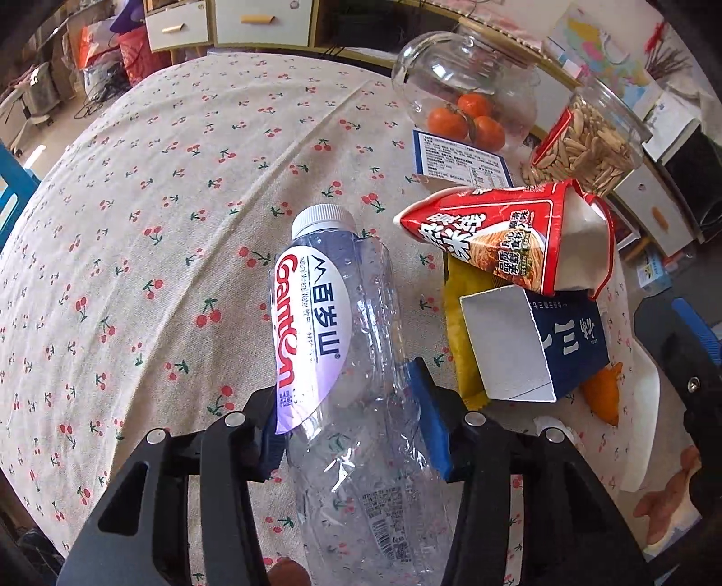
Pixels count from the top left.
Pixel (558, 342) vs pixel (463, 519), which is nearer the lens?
Pixel (463, 519).
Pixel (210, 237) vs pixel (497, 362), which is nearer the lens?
Pixel (497, 362).
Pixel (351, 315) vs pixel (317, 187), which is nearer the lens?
Pixel (351, 315).
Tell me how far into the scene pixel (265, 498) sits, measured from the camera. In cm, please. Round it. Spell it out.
Eleven centimetres.
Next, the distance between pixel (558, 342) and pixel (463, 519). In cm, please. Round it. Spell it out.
Nine centimetres.
